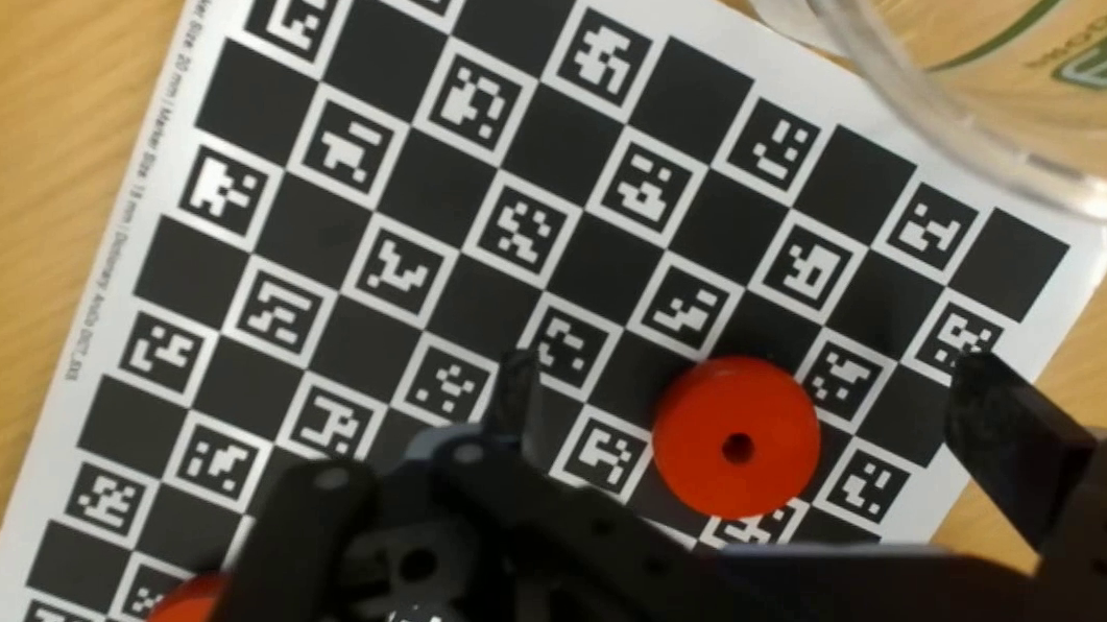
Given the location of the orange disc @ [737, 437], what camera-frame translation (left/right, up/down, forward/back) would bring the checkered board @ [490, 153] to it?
right: 5.4 cm, down: 6.2 cm and forward: 1.2 cm
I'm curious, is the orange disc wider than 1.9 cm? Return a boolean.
true
